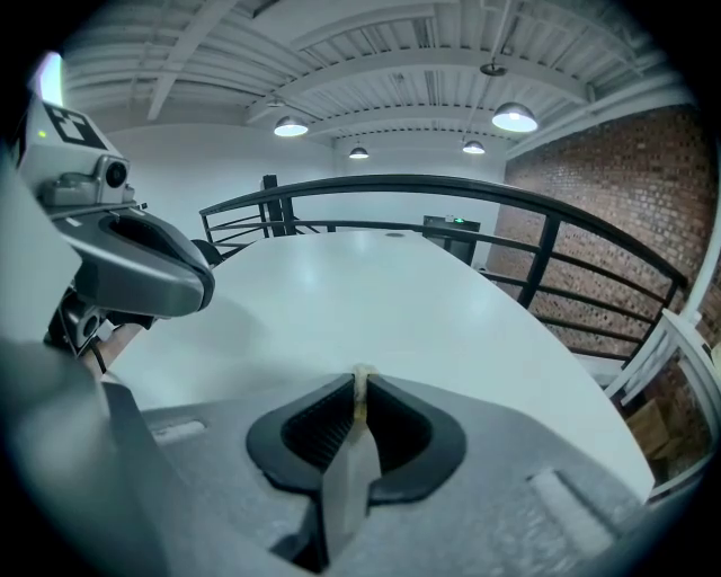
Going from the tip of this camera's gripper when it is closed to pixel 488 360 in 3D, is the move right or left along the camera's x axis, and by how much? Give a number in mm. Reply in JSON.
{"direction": "right", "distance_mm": 130}

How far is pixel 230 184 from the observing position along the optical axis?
8.648 ft

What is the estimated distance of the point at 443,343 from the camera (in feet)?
0.520

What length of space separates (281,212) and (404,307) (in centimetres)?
278.6

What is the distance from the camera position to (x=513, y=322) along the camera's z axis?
174 millimetres

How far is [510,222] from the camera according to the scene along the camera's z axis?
361.8 cm

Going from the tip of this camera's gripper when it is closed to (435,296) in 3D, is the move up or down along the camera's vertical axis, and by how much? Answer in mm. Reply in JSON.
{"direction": "up", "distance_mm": 41}

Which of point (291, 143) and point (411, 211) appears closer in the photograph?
point (291, 143)

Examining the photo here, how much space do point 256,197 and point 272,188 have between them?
0.185m

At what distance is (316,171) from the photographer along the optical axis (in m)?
4.591

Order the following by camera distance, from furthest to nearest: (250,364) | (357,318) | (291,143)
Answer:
(291,143) → (357,318) → (250,364)

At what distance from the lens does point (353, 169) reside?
16.447 ft

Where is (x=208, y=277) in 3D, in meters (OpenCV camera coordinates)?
(-0.089, -0.006, 0.081)

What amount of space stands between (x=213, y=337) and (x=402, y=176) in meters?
0.814

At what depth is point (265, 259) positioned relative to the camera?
0.394 meters

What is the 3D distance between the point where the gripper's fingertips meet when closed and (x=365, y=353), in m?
0.049

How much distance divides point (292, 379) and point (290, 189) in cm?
105.3

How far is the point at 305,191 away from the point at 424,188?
0.626 meters

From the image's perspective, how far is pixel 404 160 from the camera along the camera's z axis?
4.438 m

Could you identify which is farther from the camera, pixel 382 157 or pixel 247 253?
pixel 382 157

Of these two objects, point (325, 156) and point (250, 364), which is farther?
point (325, 156)

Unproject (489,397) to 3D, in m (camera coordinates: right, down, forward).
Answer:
(0.104, 0.087, 0.103)

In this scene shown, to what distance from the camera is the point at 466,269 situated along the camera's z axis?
1.014ft

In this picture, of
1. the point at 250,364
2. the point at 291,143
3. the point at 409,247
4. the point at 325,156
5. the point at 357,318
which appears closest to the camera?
the point at 250,364

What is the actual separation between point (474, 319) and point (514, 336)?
52 mm

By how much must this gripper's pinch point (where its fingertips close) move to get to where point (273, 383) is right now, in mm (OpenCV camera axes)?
(-65, 26, 16)

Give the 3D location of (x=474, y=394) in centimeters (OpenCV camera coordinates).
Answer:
(9.1, 8.5, 10.8)
